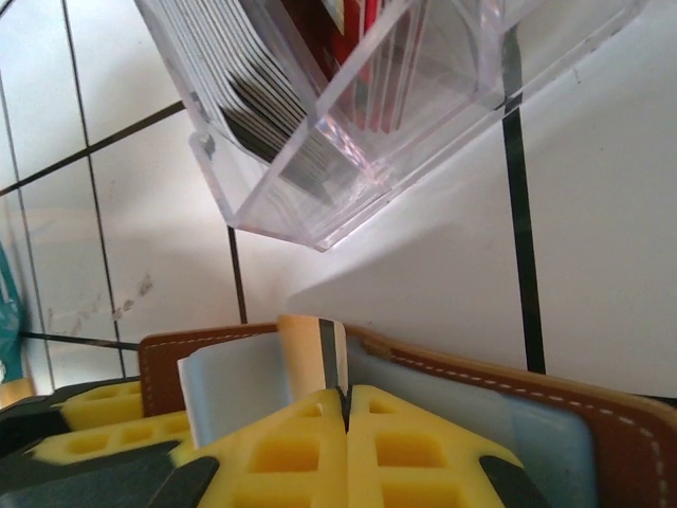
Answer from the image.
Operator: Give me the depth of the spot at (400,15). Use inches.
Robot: About 2.0 inches from the camera.
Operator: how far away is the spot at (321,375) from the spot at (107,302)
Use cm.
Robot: approx 16.3 centimetres
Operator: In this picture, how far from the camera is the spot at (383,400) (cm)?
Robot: 8.2 centimetres from the camera.
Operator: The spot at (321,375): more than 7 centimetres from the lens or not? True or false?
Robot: true
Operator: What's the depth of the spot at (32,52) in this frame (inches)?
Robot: Somewhere near 9.1 inches.
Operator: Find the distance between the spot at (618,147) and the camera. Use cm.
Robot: Depth: 8.3 centimetres.
